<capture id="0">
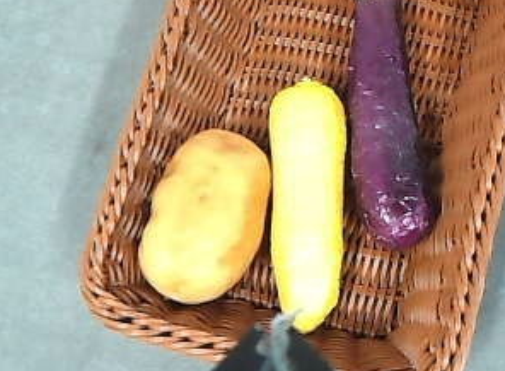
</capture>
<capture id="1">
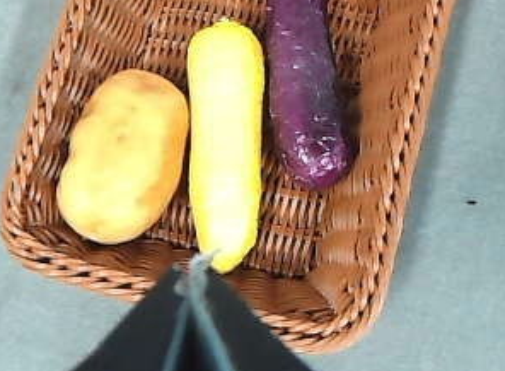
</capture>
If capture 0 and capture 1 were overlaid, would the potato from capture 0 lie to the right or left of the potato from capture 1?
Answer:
right
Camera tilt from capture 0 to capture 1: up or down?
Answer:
down
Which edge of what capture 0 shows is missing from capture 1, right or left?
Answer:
left
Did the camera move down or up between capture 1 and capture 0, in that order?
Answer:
up
